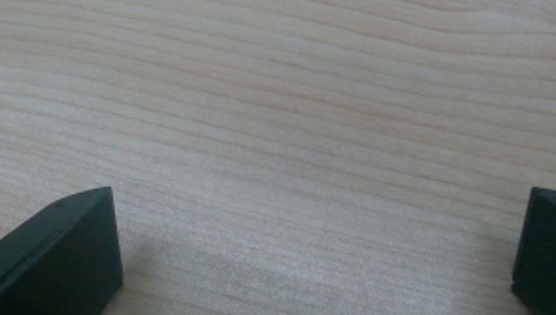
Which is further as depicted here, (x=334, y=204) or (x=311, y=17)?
(x=311, y=17)

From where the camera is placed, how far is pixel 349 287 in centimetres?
9.1

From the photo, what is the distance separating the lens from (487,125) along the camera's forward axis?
11.2 cm

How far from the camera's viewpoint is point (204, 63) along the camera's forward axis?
123 millimetres

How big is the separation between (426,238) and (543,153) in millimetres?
42

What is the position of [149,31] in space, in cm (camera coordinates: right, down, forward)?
(-4.0, -4.0, 13.0)

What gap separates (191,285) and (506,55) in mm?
112

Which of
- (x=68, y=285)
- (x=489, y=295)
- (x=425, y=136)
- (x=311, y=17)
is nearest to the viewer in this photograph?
(x=68, y=285)

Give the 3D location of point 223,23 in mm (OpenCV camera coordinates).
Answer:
(-17, -42, 131)

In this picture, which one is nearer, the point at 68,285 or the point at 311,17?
the point at 68,285

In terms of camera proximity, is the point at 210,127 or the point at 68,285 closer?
the point at 68,285

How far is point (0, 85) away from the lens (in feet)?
0.394

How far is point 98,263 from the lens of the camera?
0.074 meters

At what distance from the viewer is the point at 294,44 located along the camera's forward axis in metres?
0.127

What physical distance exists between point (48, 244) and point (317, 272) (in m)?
0.056

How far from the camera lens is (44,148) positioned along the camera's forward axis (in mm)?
110

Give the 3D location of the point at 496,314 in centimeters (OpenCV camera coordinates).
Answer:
(4.8, 3.4, 8.8)

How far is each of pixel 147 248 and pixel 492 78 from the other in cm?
10.6

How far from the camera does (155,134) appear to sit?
4.38 inches

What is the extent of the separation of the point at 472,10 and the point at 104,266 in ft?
0.427

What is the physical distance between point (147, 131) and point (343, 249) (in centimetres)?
6.1

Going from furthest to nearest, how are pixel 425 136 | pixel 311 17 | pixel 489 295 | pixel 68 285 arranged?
pixel 311 17 → pixel 425 136 → pixel 489 295 → pixel 68 285

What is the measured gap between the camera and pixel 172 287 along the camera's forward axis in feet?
0.301
